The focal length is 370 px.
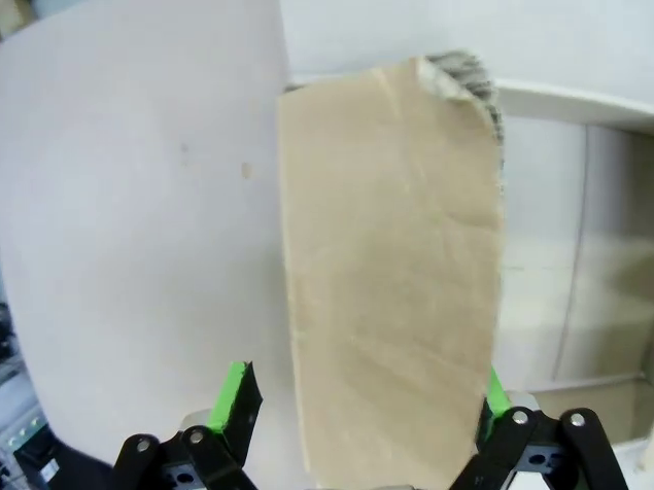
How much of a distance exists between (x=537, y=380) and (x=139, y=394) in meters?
0.42

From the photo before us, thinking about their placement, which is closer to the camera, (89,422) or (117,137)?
(117,137)

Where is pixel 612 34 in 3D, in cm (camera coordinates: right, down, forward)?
(15.0, -11.2, 13.2)

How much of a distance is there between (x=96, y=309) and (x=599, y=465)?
1.399ft

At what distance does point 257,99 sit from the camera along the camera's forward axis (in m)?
0.28

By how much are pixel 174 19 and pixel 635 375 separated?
0.57m

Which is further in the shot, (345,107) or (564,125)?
(564,125)

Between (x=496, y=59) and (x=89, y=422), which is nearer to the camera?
(x=496, y=59)

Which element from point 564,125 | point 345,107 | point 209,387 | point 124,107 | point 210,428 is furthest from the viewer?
point 209,387

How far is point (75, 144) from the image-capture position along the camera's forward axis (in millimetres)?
306

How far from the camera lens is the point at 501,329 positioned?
0.964ft

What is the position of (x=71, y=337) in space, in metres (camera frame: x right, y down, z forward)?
(-0.304, 0.108, 0.364)

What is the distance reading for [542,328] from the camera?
28.9 cm

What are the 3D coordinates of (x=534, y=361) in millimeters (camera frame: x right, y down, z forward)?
(190, 106, 296)

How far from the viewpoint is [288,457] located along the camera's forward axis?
0.36m

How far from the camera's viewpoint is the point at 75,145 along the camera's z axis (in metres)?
0.31

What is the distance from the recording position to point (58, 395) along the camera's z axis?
1.301 feet

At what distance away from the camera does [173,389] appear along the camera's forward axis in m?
0.36

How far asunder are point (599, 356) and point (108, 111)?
525mm

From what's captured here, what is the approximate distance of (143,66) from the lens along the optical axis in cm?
28.1

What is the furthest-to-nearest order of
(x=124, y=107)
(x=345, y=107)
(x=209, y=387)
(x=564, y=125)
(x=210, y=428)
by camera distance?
(x=209, y=387) > (x=124, y=107) > (x=564, y=125) > (x=345, y=107) > (x=210, y=428)

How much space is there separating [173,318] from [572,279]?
36.7 centimetres

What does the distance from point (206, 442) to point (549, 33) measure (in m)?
0.22
